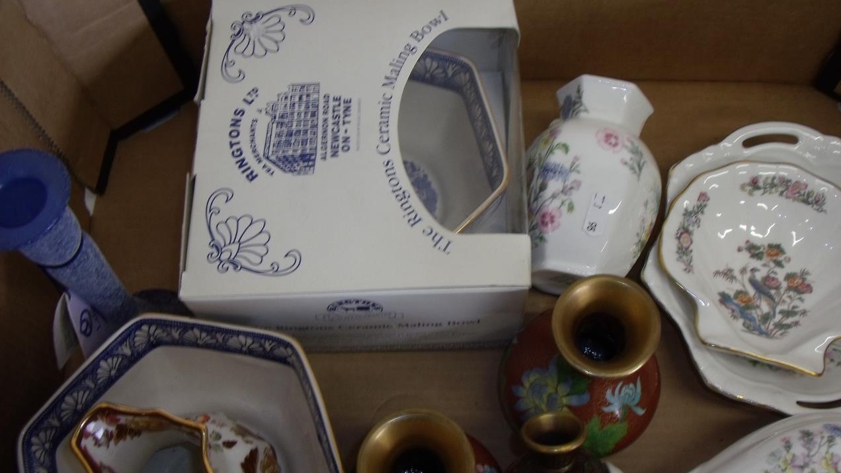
Edge to edge, the large white vase with floral pattern seen at (590, 184) spans 86 millimetres.
The real-world length of the large white vase with floral pattern seen at (590, 184) comes to approximately 140 millimetres.
